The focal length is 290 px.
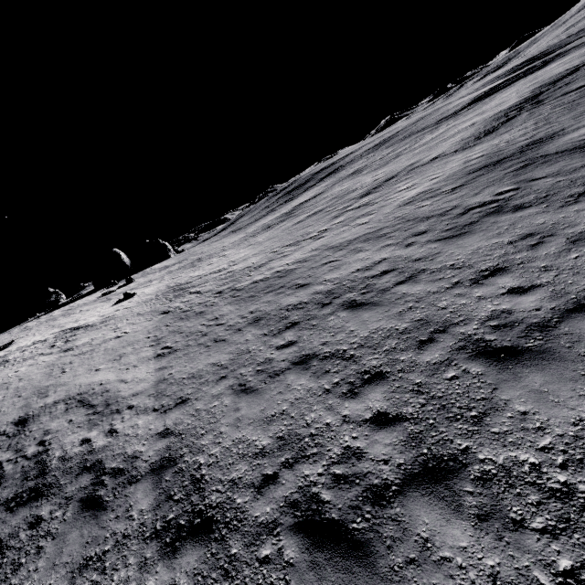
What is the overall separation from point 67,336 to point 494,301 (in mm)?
27820

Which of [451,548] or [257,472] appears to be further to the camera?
[257,472]

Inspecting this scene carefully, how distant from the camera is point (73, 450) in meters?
8.73

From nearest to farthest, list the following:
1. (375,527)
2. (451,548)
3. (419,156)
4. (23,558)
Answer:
(451,548) → (375,527) → (23,558) → (419,156)

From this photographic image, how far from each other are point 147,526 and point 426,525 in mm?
5059

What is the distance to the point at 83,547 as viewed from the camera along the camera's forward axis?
5711 mm

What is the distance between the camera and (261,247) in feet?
88.8

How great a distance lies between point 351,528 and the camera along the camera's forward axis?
3998 millimetres

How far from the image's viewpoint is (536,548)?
306cm

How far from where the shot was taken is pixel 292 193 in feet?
236

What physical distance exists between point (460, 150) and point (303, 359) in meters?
21.0

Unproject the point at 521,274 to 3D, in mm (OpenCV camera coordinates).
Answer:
(5208, -405, 6652)

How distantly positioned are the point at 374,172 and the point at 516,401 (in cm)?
3411

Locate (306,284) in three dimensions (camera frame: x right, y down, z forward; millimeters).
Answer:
(602, -330, 12430)

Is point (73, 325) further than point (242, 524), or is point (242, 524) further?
point (73, 325)

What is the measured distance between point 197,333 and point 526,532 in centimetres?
1205

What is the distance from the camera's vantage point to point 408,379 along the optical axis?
5.66 m

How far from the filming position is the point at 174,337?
13.9m

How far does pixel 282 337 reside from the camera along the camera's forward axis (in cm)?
939

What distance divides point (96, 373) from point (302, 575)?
13154mm

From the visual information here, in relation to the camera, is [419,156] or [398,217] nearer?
[398,217]

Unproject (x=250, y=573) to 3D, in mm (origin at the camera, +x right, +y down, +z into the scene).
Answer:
(-584, 3945, 4105)

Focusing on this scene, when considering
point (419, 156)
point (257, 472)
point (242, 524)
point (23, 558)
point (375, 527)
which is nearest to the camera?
point (375, 527)
